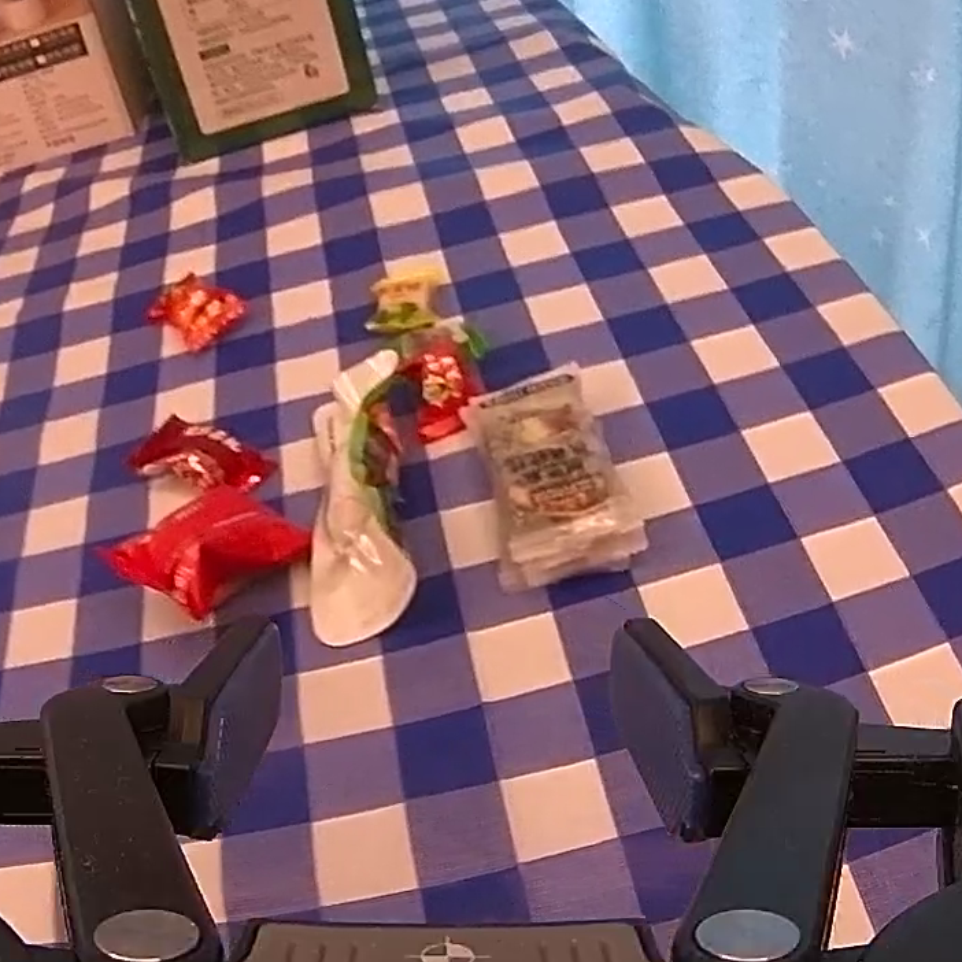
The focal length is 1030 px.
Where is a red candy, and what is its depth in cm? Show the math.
Location: (224, 537)
Edges: (183, 506), (233, 589)
Span in pixels = √((233 − 183)² + (589 − 506)²) = 97 px
Actual span ≈ 3.3 cm
Distance = focal length × actual span ÷ span in pixels = 1030 × 3.3 ÷ 97 = 35.0 cm
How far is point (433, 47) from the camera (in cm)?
68.4
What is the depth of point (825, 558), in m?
0.32
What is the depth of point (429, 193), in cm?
52.2
